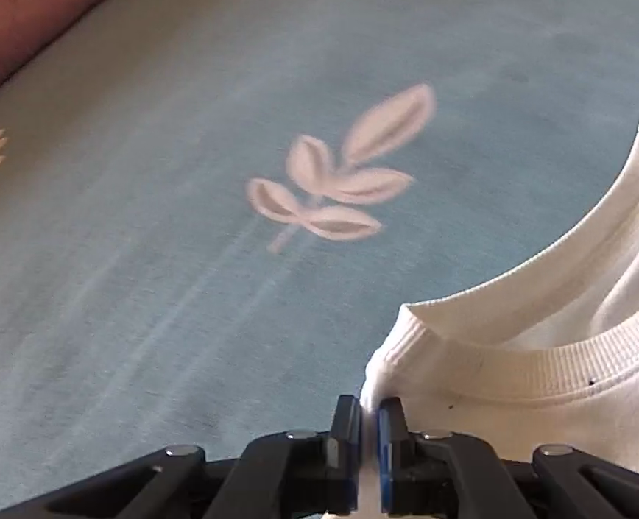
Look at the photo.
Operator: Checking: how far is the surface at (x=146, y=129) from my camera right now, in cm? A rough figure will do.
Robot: approx. 36 centimeters
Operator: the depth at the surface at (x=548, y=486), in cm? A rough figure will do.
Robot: approx. 8 centimeters
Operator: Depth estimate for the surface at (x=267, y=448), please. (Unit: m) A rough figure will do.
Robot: approx. 0.10 meters
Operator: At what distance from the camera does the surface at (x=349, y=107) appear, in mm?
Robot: approx. 304 millimeters
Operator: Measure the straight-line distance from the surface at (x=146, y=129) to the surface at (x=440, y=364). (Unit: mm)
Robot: approx. 284 millimeters
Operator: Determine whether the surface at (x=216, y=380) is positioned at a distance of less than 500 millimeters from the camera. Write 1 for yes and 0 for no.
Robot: 1
